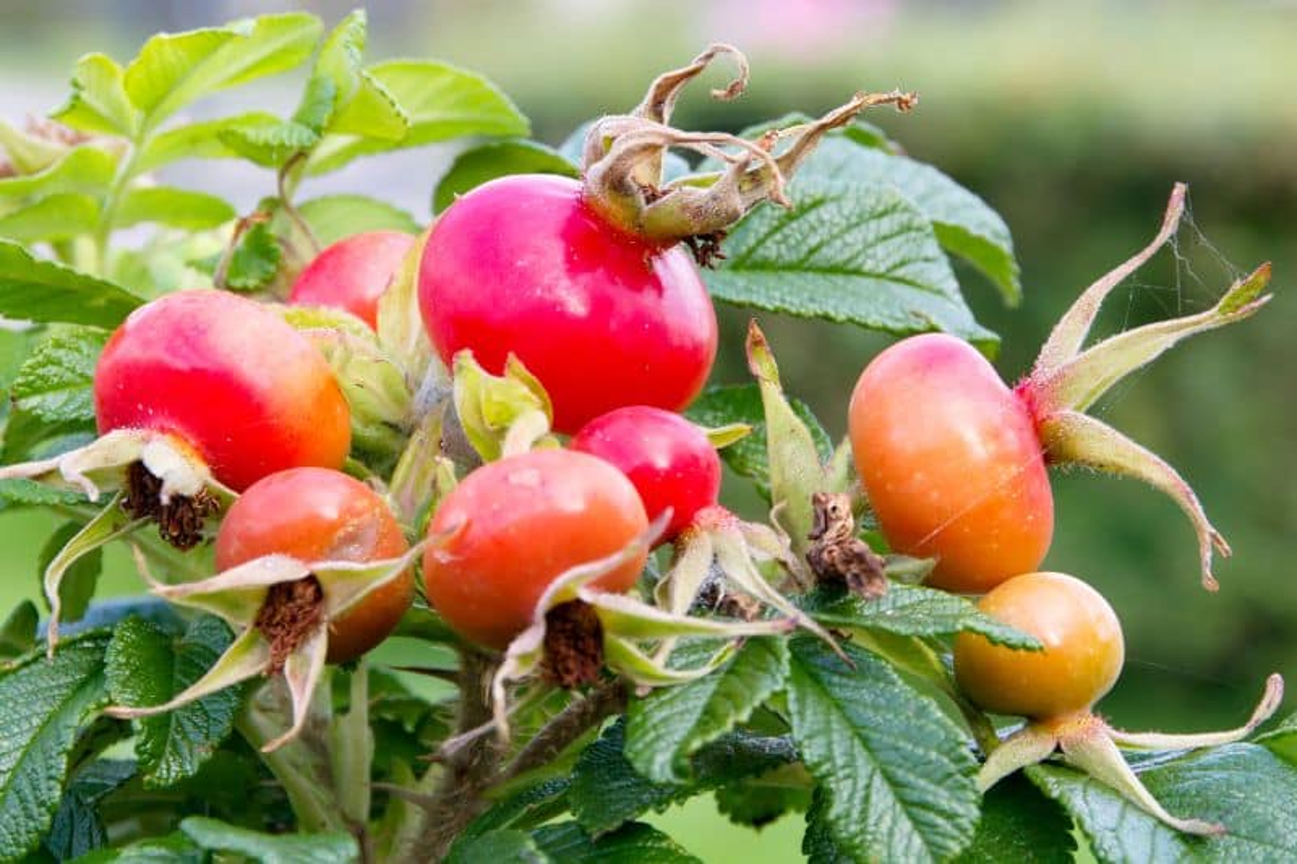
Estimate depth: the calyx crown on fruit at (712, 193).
21.6 cm
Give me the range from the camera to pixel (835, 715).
21.2 cm
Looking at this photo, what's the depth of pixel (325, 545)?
20.5 cm
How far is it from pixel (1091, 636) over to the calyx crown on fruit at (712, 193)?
5.0 cm
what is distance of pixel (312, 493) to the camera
20.7 cm
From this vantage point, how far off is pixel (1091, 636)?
21.9 cm
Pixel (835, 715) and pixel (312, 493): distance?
4.7 cm
